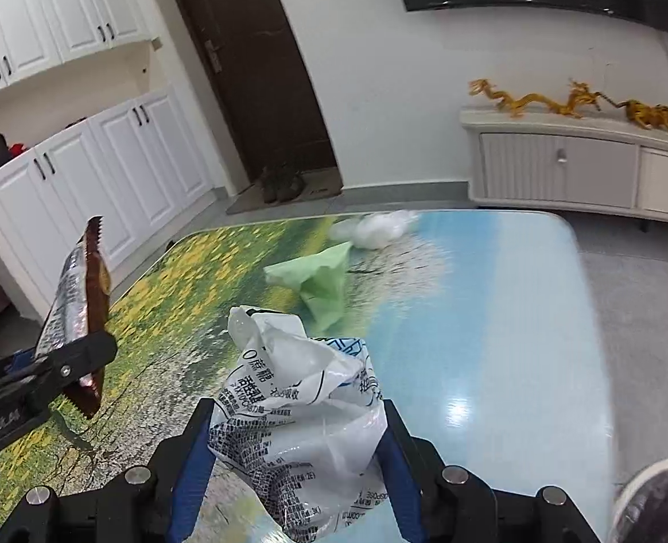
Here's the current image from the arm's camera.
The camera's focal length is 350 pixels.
[request] How much extra depth does the spot at pixel (69,193) have over the crumpled white printed plastic bag at (307,418)? Tell me briefly.
[reply] About 131.2 centimetres further away.
[request] Find the distance between the spot at pixel (591,266) and the camera. Tell me briefly.
[reply] 90.9 centimetres, roughly.
[request] Give a pixel on the table, and its distance along the optical axis in cm.
[reply] (502,332), 23.7 centimetres
[request] Give the pixel coordinates of the green paper scrap.
[reply] (319,280)
[request] The spot at pixel (366,524) and the spot at pixel (398,100): which is further from the camera? Tell me briefly.
[reply] I'd go with the spot at pixel (398,100).
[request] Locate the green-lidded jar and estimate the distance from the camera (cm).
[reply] I don't see any green-lidded jar in this image.
